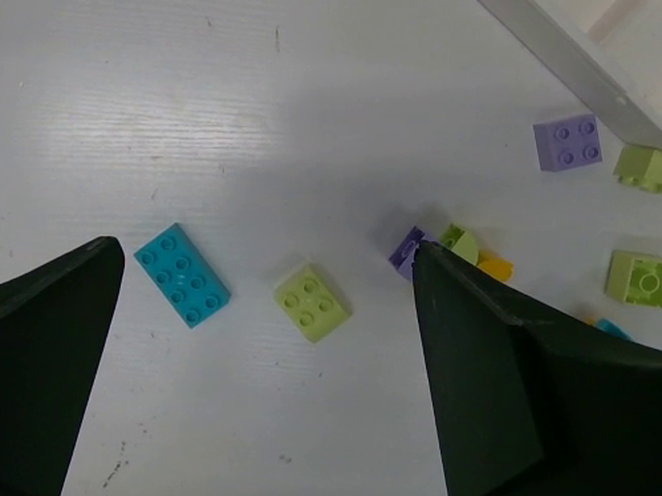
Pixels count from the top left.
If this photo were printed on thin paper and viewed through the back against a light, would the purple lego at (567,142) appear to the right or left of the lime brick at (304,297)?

left

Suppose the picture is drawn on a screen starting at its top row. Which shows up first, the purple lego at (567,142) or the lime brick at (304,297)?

the purple lego

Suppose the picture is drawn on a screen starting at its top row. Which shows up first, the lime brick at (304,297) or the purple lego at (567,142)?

the purple lego

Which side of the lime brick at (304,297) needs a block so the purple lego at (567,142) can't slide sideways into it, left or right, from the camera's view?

right

